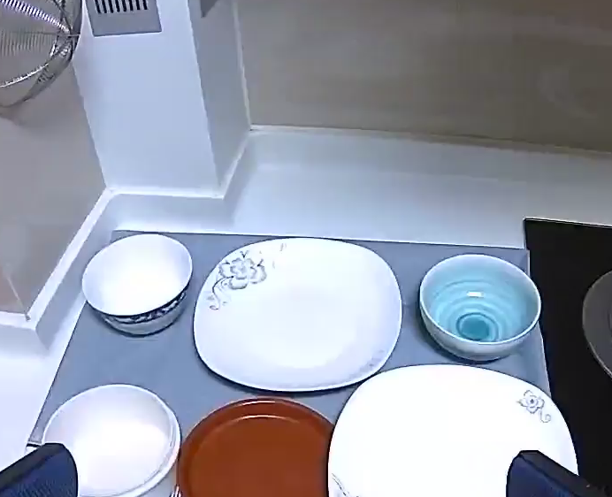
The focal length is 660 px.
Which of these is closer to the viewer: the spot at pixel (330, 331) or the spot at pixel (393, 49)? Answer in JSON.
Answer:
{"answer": "spot at pixel (330, 331)"}
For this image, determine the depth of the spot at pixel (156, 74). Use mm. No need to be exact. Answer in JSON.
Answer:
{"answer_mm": 691}
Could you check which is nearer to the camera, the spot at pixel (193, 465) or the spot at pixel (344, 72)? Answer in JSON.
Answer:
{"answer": "spot at pixel (193, 465)"}
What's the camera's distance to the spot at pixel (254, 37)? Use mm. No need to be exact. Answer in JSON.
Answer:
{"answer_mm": 800}
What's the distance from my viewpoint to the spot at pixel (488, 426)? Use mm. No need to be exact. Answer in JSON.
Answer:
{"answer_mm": 568}
